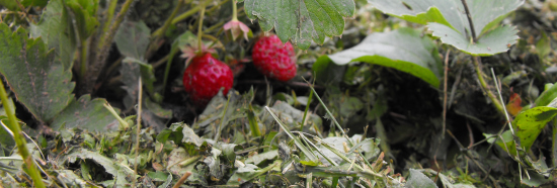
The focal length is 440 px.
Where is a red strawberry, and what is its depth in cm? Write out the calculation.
Pixel: (207, 78)
Opposite edges: (186, 91), (226, 65)
Apparent span = sqrt((226 - 186)**2 + (91 - 65)**2) = 48 px
Real span ~ 2.3 cm
Distance from the camera = focal length * real span / apparent span = 440 * 2.3 / 48 = 21.1 cm
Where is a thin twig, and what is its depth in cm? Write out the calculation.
Pixel: (445, 93)
Opposite edges: (442, 138), (447, 51)
Apparent span = sqrt((447 - 442)**2 + (138 - 51)**2) = 87 px
Real span ~ 4.1 cm
Distance from the camera = focal length * real span / apparent span = 440 * 4.1 / 87 = 20.7 cm
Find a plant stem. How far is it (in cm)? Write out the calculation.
Pixel: (486, 85)
Opposite edges: (474, 57), (501, 113)
Apparent span = sqrt((501 - 474)**2 + (113 - 57)**2) = 62 px
Real span ~ 2.8 cm
Distance from the camera = focal length * real span / apparent span = 440 * 2.8 / 62 = 19.9 cm
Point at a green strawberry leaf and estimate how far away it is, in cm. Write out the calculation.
Pixel: (395, 54)
Opposite edges: (319, 58), (440, 61)
Apparent span = sqrt((440 - 319)**2 + (61 - 58)**2) = 121 px
Real span ~ 5.9 cm
Distance from the camera = focal length * real span / apparent span = 440 * 5.9 / 121 = 21.5 cm
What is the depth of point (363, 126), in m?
0.206
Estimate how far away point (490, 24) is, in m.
0.188
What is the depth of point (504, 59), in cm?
21.5
